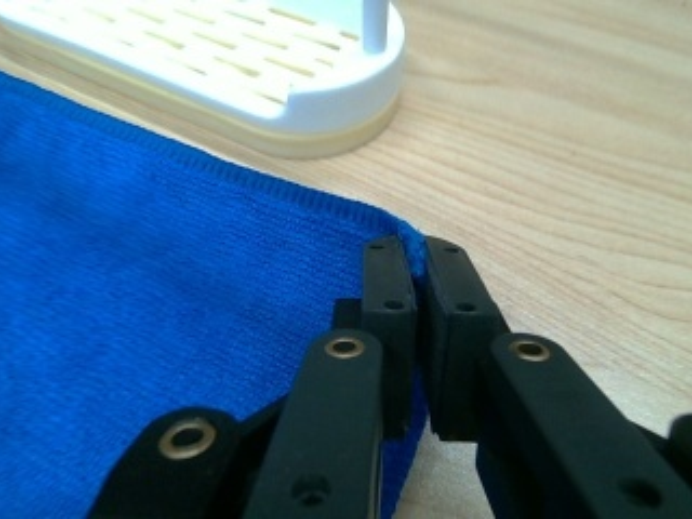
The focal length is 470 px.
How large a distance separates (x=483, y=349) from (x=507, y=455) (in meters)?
0.016

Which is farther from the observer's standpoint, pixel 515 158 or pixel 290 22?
pixel 290 22

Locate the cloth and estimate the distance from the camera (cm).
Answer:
[132, 303], 11.0 cm

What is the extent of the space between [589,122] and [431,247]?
4.25 inches

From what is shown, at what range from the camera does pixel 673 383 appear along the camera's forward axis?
11.4 centimetres

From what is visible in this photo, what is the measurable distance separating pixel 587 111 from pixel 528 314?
0.301 ft

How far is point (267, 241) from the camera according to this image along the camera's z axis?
0.120m

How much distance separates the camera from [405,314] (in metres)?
0.076

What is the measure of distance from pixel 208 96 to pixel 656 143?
0.505ft

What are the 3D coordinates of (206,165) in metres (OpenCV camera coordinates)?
(-0.041, -0.028, 0.142)

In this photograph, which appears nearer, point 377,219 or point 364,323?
point 364,323

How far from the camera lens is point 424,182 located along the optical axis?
0.151 metres

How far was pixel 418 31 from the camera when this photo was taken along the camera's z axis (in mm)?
197

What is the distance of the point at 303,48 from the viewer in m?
0.169

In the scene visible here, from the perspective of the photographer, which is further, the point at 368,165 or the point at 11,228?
the point at 368,165

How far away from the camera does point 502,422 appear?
6.5 centimetres

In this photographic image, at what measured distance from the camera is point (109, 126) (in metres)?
0.155

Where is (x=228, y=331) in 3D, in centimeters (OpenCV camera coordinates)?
(-2.6, 1.6, 10.5)
